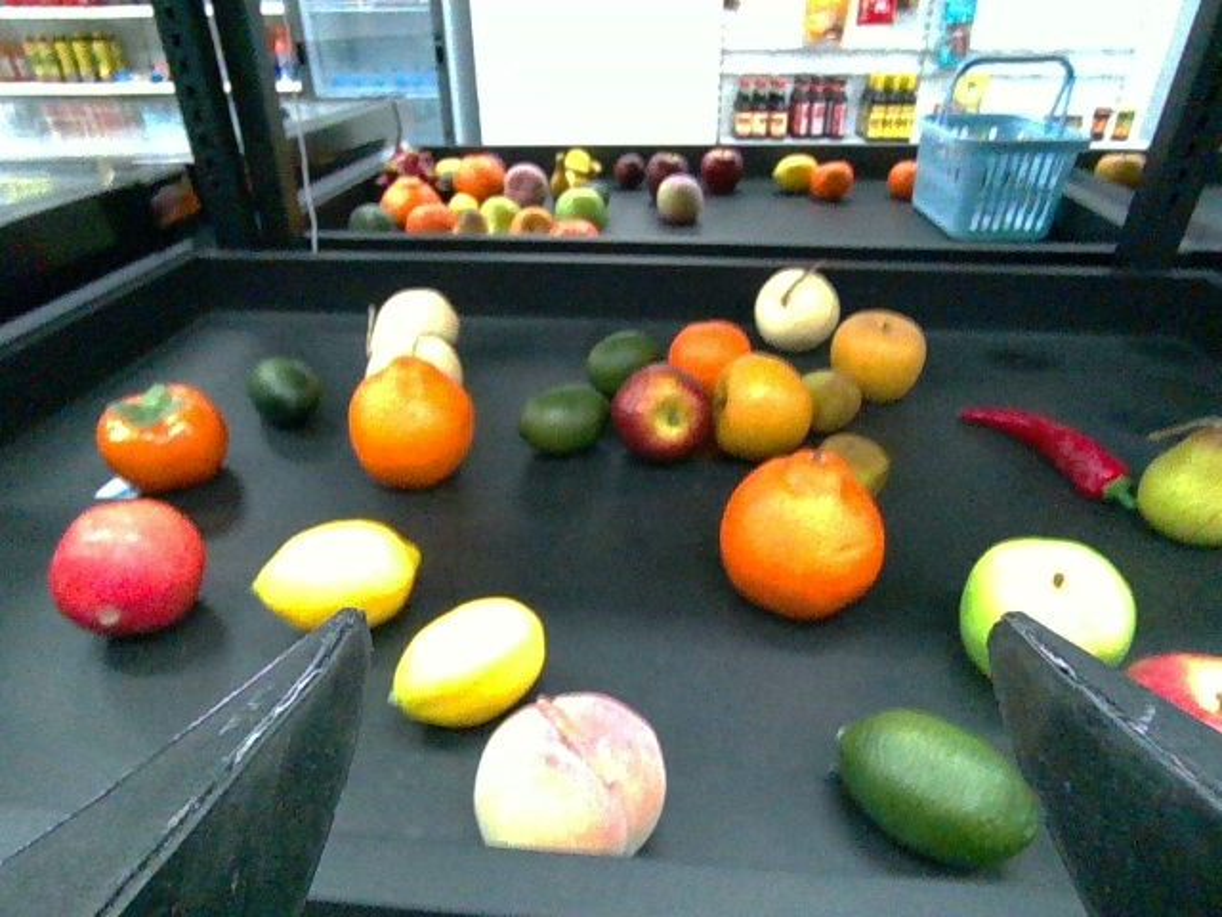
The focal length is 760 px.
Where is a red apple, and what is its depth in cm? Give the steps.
Location: (659, 405)
Opposite edges: (627, 379), (696, 448)
Apparent size = √((696 - 627)² + (448 - 379)²) = 98 px
Actual size ≈ 8.2 cm
Depth = focal length · actual size / apparent size = 760 · 8.2 / 98 = 63.6 cm
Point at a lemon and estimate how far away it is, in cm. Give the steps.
Location: (337, 564)
Opposite edges: (254, 579), (418, 569)
Apparent size = √((418 - 254)² + (579 - 569)²) = 164 px
Actual size ≈ 9.4 cm
Depth = focal length · actual size / apparent size = 760 · 9.4 / 164 = 43.6 cm
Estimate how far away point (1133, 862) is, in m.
0.076
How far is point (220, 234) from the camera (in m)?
0.990
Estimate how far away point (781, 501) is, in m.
0.458
